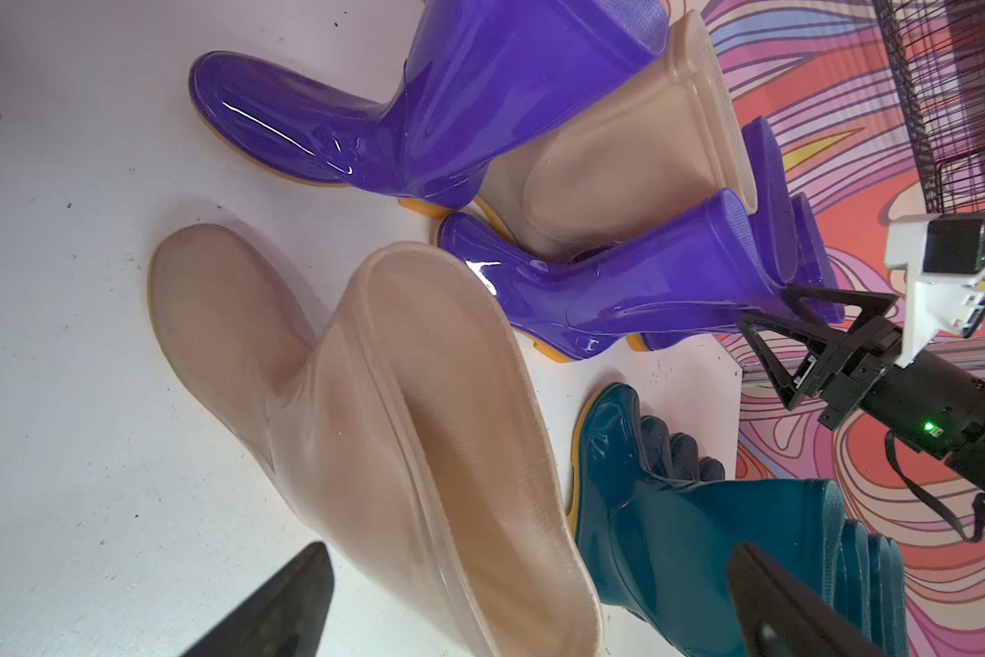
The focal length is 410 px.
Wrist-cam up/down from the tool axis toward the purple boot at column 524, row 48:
Up
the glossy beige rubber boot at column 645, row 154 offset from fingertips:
10.6 centimeters to the right; 6.0 centimeters up; 33.5 centimeters forward
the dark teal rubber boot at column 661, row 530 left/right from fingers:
13.6 centimeters to the right
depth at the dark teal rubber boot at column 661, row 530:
41.3 centimeters
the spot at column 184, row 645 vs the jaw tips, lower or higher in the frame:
Lower
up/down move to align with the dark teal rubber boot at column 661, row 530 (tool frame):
26.3 centimeters down
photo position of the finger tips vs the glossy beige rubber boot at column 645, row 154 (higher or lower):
Lower
